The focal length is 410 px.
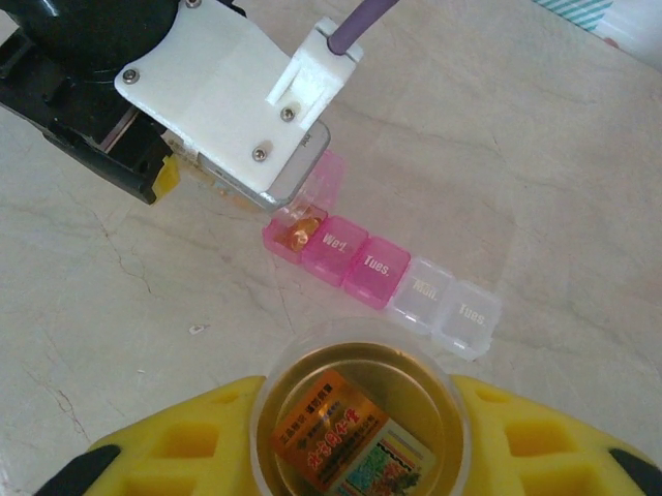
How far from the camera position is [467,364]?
0.769 feet

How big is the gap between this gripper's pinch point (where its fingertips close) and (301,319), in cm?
14.7

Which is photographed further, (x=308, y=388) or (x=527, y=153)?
(x=527, y=153)

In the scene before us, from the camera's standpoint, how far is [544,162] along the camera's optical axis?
1.108 ft

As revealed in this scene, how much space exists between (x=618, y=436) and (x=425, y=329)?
11.7cm

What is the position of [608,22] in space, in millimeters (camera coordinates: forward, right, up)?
(459, 322, 259)

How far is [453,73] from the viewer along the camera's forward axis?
0.395 metres

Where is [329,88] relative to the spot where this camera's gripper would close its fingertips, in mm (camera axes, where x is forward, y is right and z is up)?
(52, 0, 93)

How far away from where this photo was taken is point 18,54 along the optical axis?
160 millimetres

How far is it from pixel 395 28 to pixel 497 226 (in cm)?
26.3

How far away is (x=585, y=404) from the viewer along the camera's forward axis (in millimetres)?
229

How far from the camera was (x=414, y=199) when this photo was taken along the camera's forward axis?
0.299 m

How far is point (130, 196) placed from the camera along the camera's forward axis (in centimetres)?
27.3

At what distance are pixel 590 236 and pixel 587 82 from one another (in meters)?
0.210

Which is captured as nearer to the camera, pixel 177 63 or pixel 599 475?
pixel 599 475

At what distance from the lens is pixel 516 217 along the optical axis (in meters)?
0.301

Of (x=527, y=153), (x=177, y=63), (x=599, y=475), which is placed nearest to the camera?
(x=599, y=475)

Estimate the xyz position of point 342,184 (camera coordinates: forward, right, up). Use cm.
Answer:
(29.9, 1.2, 4.8)

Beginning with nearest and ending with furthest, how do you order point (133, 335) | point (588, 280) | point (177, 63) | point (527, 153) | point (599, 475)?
point (599, 475) → point (177, 63) → point (133, 335) → point (588, 280) → point (527, 153)

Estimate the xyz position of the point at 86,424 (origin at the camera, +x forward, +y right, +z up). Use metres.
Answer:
(0.197, -0.117, -0.085)

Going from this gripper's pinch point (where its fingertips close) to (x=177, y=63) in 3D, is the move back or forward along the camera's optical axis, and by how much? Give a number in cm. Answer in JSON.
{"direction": "forward", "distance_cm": 5.7}

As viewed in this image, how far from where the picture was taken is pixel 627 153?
357 millimetres

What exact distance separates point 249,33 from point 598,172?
1.041 feet

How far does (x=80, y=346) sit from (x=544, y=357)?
0.265 m

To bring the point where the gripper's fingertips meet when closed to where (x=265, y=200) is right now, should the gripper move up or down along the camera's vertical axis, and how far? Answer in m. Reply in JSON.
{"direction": "up", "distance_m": 0.054}

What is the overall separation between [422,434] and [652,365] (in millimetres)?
260

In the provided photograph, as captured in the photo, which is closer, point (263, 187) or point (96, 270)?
point (263, 187)
